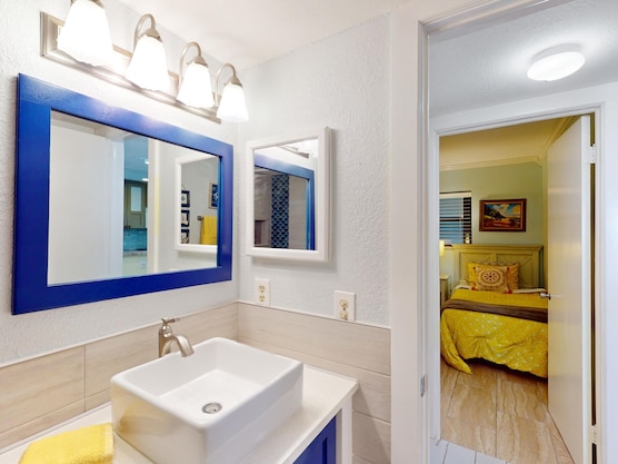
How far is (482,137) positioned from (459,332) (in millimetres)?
2017

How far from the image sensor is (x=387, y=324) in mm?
1018

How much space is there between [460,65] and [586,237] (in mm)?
1152

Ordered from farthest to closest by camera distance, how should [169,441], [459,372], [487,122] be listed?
[459,372], [487,122], [169,441]

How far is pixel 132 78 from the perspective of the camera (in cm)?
93

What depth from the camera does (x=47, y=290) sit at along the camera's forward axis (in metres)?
0.80

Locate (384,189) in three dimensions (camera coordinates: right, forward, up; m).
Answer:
(0.26, 1.03, 0.15)

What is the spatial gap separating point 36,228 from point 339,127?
3.17ft

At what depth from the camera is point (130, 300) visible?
39.3 inches

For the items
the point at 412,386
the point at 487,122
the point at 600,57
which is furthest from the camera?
the point at 487,122

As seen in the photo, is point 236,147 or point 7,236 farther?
point 236,147

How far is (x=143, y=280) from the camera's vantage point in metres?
1.02

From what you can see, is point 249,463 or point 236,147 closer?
point 249,463

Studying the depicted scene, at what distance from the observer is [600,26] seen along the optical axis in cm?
110

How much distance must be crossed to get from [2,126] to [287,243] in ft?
2.89

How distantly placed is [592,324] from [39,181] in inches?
97.7

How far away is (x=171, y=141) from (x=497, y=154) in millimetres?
4020

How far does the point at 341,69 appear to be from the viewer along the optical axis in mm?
1111

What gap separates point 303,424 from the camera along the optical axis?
826 mm

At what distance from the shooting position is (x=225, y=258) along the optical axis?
132 centimetres

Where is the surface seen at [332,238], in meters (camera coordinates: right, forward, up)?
(0.09, 1.14, -0.03)

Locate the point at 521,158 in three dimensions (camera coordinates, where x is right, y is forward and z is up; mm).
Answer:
(2829, 3931, 975)

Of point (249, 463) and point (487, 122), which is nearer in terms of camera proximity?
point (249, 463)
